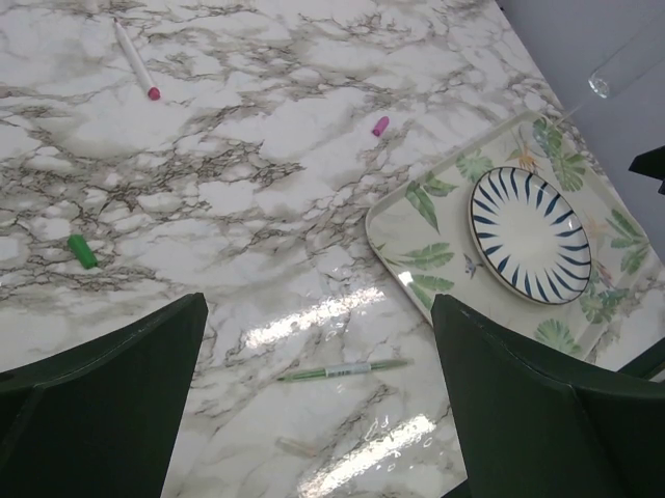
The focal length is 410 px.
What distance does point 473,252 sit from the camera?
51.5 centimetres

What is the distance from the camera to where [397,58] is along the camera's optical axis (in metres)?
0.621

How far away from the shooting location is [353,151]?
51.7cm

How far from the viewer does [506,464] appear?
8.7 cm

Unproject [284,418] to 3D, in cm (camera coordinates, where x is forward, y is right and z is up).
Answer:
(36.7, -4.6, -14.9)

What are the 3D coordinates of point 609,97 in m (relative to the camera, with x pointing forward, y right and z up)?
(0.553, 0.377, 0.216)

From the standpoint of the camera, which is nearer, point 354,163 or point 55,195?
point 55,195

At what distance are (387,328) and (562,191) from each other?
15.75 inches

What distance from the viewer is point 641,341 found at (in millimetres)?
576

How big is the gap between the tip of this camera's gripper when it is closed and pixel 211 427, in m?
0.253

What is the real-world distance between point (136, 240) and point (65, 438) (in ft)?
1.107

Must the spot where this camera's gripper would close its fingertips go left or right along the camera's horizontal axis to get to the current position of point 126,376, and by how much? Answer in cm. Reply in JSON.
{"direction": "left", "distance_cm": 4.3}

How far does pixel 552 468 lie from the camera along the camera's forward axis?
2.72 inches

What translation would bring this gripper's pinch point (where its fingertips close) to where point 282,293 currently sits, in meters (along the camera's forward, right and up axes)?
(0.262, -0.047, -0.021)

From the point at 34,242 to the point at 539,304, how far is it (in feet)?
1.827

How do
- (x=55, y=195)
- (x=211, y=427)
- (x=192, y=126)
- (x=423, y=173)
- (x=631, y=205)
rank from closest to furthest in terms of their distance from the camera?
(x=211, y=427) < (x=55, y=195) < (x=192, y=126) < (x=423, y=173) < (x=631, y=205)

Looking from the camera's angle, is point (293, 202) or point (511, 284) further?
point (511, 284)

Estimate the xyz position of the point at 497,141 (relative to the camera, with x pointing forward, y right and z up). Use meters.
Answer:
(0.623, 0.249, 0.173)

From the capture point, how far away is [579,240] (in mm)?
576

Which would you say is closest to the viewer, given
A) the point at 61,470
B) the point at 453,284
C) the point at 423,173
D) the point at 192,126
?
the point at 61,470

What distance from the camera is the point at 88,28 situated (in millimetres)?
446

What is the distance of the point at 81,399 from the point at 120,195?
359mm

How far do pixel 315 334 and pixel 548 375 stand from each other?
343mm

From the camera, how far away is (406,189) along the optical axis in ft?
1.673

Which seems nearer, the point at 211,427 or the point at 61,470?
the point at 61,470

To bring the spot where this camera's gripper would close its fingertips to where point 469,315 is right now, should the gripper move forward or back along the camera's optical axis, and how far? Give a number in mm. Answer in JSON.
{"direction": "back", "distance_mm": 34}

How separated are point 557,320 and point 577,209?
0.207m
